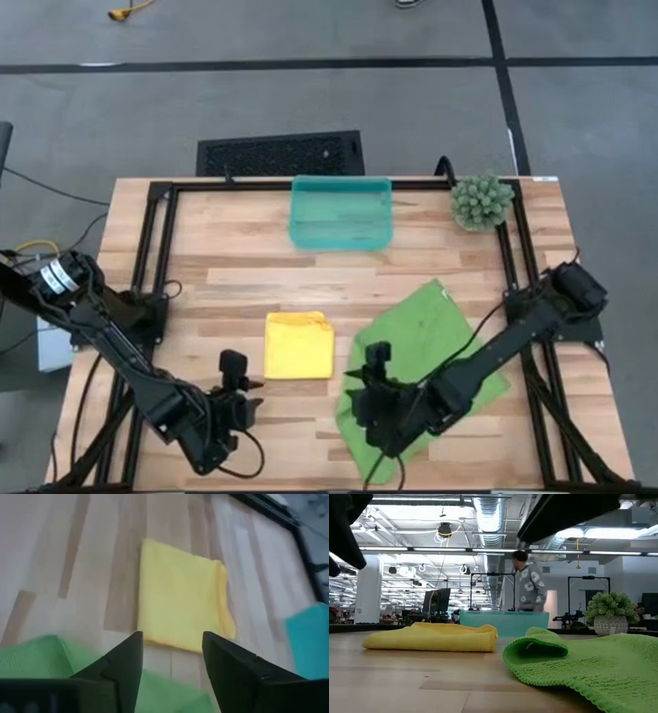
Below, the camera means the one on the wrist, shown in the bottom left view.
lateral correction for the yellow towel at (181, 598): right
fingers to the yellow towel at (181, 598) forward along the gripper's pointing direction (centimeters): 17.9
